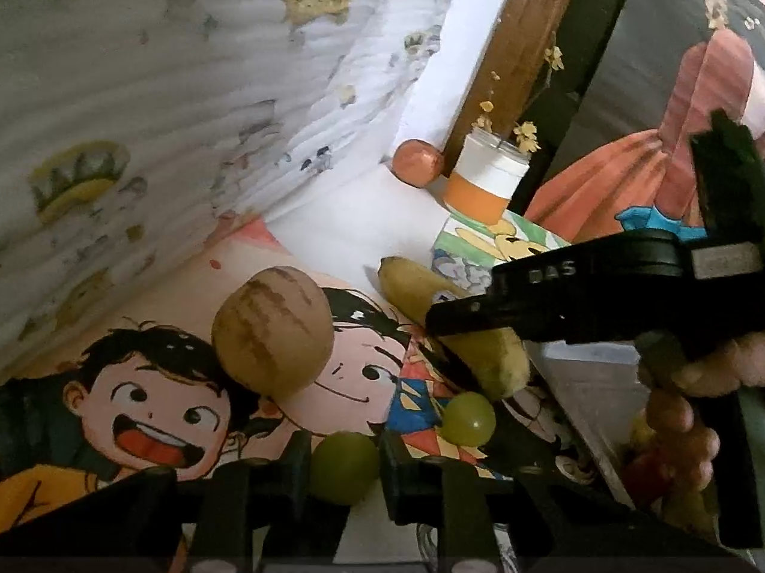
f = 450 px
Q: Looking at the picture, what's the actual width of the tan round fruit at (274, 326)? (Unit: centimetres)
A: approximately 5.0 cm
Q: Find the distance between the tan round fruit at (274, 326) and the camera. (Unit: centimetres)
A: approximately 16.2 cm
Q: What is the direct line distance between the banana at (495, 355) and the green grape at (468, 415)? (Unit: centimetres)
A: approximately 3.7 cm
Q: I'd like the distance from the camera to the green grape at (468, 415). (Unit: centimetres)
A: approximately 20.1 cm
